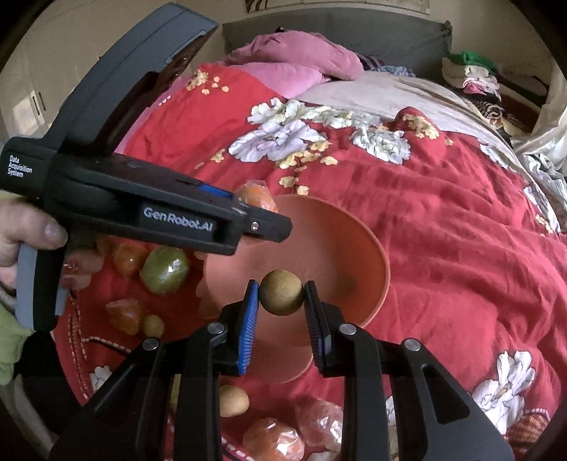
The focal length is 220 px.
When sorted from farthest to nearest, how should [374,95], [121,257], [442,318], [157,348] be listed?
1. [374,95]
2. [121,257]
3. [442,318]
4. [157,348]

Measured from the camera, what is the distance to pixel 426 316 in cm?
12.8

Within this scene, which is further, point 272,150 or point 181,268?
point 272,150

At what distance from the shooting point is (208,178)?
285 millimetres

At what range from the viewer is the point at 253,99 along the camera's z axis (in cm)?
43.7

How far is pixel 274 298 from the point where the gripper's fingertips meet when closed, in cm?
2.1

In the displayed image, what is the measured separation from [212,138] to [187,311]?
353mm

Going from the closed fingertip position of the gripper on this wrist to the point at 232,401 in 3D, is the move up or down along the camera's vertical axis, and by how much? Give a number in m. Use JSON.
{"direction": "down", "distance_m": 0.073}

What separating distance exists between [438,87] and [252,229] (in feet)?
5.007

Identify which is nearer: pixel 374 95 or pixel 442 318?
pixel 442 318

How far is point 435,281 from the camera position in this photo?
5.79 inches

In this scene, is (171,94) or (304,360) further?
(171,94)

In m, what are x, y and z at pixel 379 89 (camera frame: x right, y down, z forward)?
(0.391, -0.574, 0.662)

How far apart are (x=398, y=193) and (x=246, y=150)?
0.754ft

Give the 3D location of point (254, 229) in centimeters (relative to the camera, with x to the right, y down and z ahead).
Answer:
(-1.5, -0.2, 12.0)

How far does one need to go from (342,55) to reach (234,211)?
1009 mm

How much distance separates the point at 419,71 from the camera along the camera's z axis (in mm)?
1094

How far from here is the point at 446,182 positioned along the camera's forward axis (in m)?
0.212

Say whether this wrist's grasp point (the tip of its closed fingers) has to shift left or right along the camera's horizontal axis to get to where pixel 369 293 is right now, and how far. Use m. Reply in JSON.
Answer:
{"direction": "right", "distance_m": 0.061}

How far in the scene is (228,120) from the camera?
416 millimetres

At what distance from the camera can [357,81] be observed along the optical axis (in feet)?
2.570

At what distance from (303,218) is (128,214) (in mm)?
166

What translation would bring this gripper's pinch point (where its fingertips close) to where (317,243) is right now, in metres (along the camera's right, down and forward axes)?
(0.032, -0.028, 0.065)

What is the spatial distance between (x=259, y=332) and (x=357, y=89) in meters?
0.871

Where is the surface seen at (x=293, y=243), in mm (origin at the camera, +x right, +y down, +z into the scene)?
(11, 9, 199)

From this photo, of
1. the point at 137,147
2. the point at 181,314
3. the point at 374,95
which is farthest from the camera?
the point at 374,95

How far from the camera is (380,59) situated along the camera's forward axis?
111.7 cm
